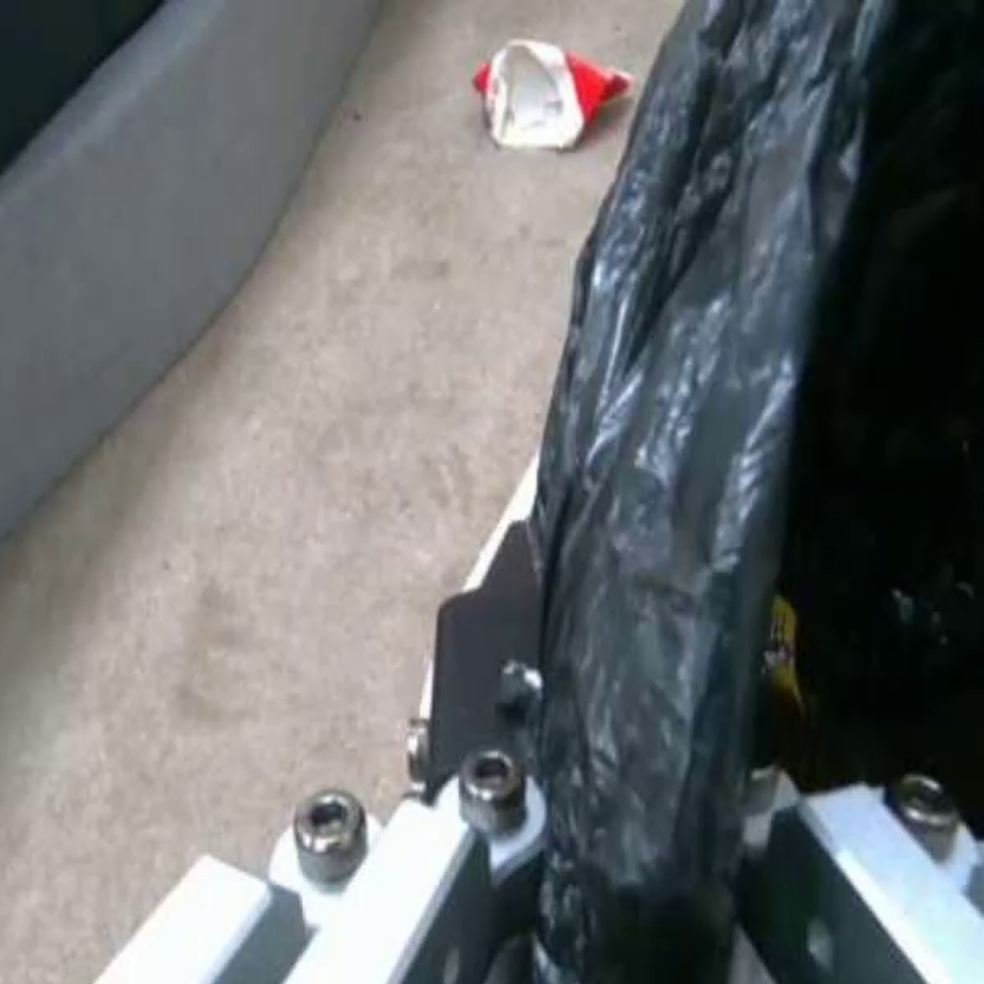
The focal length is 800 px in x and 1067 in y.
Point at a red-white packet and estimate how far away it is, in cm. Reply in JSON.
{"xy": [540, 91], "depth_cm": 78.0}
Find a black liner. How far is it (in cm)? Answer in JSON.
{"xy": [688, 488], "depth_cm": 9.3}
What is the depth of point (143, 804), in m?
0.49
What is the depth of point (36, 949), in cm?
45.5
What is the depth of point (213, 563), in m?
0.58
